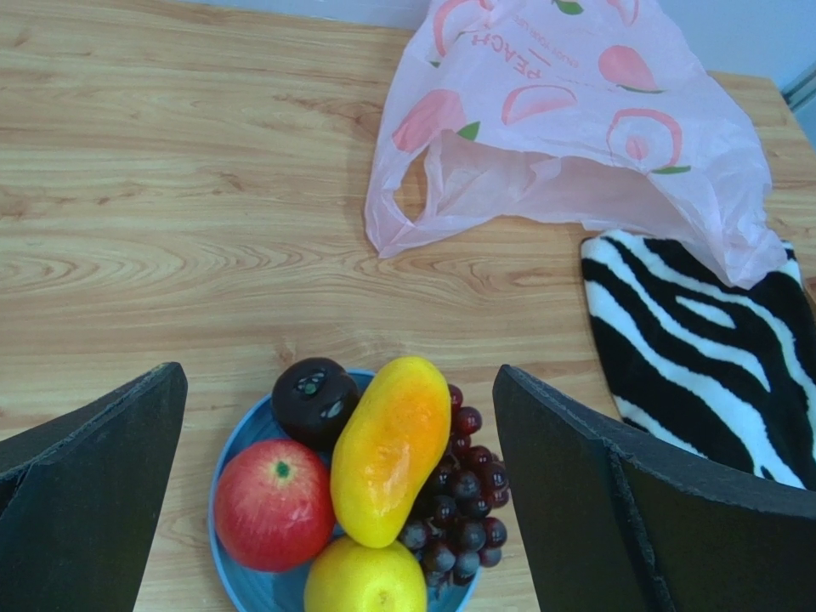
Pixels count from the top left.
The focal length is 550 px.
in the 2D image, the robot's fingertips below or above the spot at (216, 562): Above.
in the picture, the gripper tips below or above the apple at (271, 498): Above.
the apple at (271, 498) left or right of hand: Left.
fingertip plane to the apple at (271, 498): 4.2 centimeters.
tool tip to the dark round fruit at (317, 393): 21.5 centimeters.
